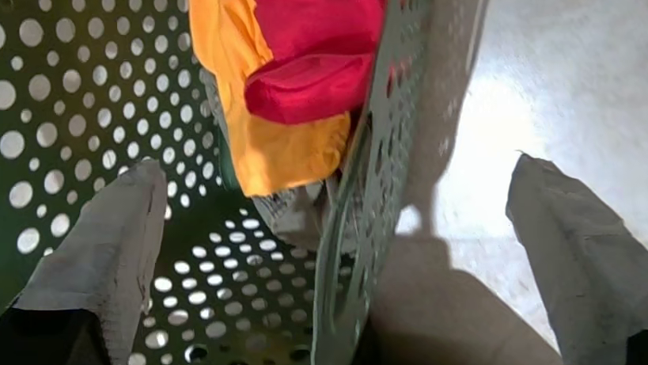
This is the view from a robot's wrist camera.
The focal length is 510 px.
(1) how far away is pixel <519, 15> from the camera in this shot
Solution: 0.454 m.
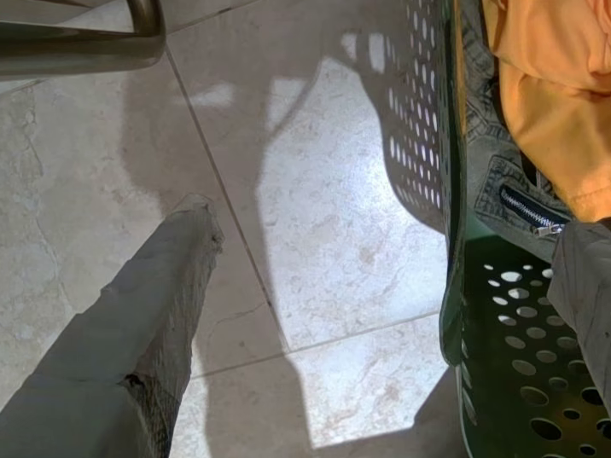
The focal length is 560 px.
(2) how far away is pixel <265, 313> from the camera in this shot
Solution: 0.603 m.
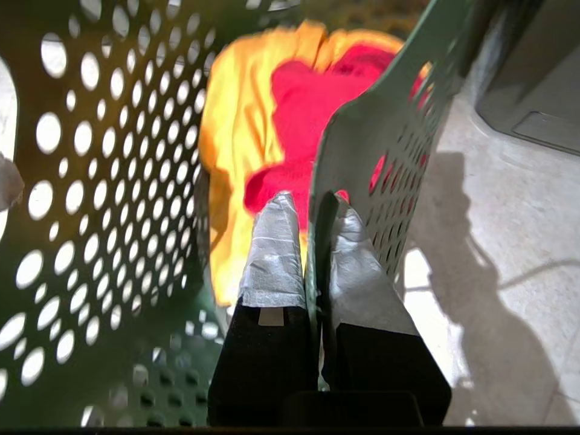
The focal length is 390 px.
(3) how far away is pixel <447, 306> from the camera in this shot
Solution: 0.721 m.
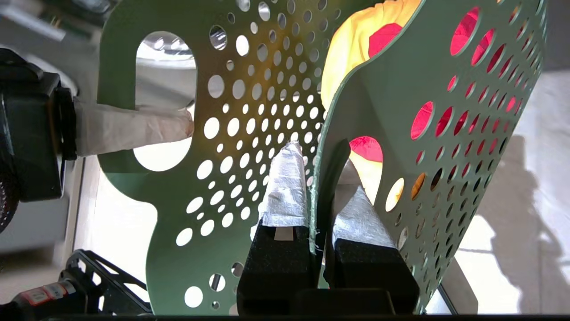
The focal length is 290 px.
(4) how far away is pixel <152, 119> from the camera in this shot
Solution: 0.188 m.
